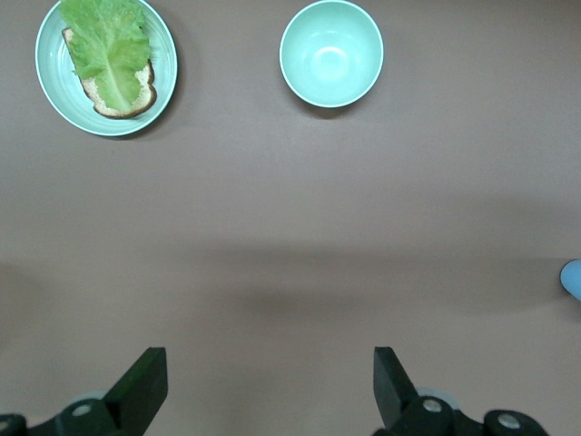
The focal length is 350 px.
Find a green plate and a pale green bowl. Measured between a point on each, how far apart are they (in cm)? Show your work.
Green plate: pixel (59, 82), depth ≈ 50.7 cm
Pale green bowl: pixel (331, 44), depth ≈ 49.1 cm
Offset across the image ≈ 39.7 cm
Depth offset = 50.7 - 49.1 = 1.6 cm
Total distance = √(offset across the image² + depth offset²) = √(39.7² + 1.6²) = 39.7 cm
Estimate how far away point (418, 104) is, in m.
0.514
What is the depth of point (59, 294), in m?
0.570
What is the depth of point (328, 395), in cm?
58.7
